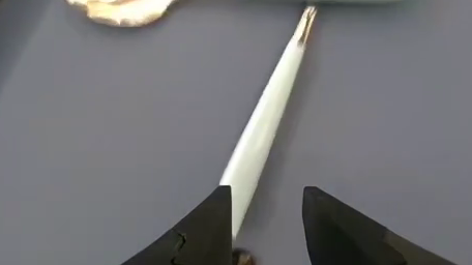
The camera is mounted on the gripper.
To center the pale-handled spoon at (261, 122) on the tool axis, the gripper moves 1mm left and 14mm up.
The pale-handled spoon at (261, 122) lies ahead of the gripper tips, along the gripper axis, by 43mm.
